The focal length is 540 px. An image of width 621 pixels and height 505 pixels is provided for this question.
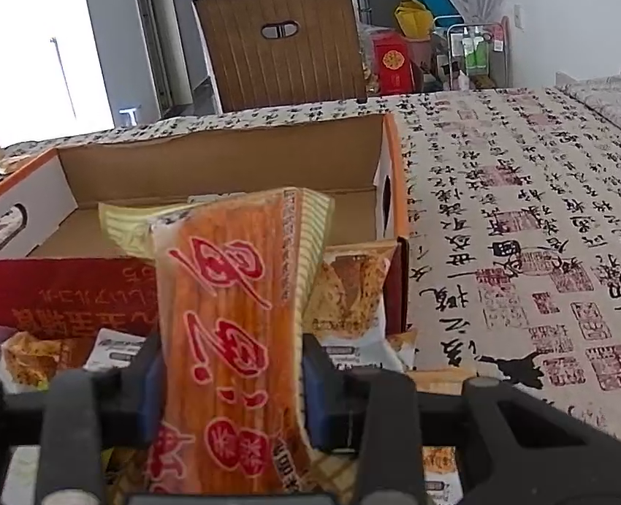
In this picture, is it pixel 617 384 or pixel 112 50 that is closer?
pixel 617 384

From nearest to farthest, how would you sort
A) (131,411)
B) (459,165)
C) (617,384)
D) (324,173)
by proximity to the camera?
1. (131,411)
2. (617,384)
3. (324,173)
4. (459,165)

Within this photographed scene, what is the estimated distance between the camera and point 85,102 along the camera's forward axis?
2.796m

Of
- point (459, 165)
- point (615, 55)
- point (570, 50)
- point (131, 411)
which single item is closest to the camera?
point (131, 411)

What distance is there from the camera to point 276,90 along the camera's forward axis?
1295 millimetres

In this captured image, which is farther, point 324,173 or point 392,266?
point 324,173

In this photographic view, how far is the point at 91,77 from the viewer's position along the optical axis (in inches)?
107.30

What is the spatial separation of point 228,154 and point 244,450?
40.0 cm

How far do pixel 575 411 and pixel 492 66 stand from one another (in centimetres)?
212.6

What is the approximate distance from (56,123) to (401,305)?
10.102 ft

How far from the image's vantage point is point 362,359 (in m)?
0.223

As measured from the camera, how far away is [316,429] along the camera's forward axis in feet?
0.324

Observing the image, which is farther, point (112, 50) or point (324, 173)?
point (112, 50)

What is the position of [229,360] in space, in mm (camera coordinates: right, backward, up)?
(-17, -115, -23)

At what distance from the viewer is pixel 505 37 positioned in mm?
1980

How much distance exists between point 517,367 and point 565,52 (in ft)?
4.924

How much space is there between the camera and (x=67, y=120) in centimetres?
284.0

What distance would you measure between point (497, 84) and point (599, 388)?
2.129 metres

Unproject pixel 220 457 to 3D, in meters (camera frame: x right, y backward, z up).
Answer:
(-0.018, -0.106, -0.043)

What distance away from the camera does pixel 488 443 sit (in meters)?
0.073

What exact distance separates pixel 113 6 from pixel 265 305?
3335 mm

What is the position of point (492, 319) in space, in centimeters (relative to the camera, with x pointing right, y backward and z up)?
(10.8, -30.8, -4.0)

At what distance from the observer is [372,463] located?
0.226ft
